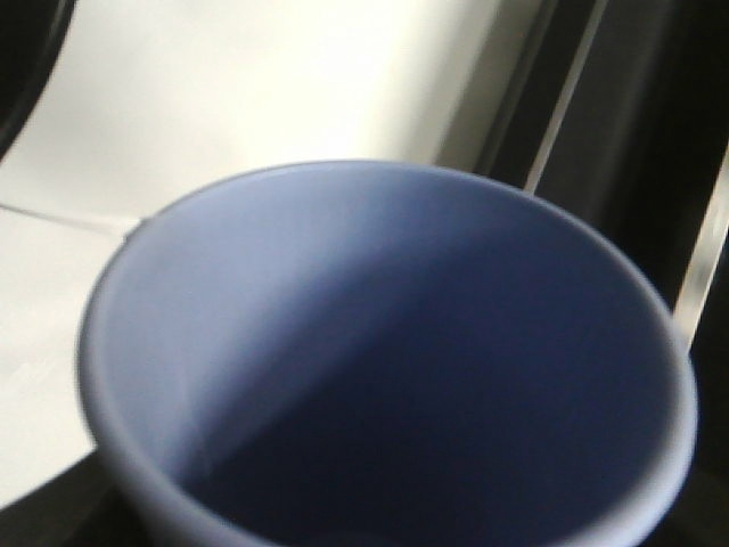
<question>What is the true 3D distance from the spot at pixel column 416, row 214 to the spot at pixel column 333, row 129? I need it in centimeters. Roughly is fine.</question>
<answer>28</answer>
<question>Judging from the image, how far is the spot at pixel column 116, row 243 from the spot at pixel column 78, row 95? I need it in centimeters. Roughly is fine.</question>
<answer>10</answer>
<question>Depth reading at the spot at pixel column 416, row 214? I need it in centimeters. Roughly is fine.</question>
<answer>13</answer>
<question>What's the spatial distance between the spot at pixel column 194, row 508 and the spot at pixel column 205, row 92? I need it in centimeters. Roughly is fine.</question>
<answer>36</answer>
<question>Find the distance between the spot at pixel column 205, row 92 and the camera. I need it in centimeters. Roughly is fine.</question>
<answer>39</answer>
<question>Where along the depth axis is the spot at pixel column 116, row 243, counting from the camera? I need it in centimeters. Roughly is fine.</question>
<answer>37</answer>
